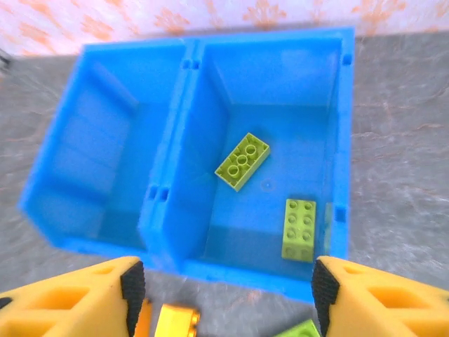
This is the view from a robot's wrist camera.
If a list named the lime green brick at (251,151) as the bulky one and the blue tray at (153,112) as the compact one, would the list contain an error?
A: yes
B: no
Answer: A
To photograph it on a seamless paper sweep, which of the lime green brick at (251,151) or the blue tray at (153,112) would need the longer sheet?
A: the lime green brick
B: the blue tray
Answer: B
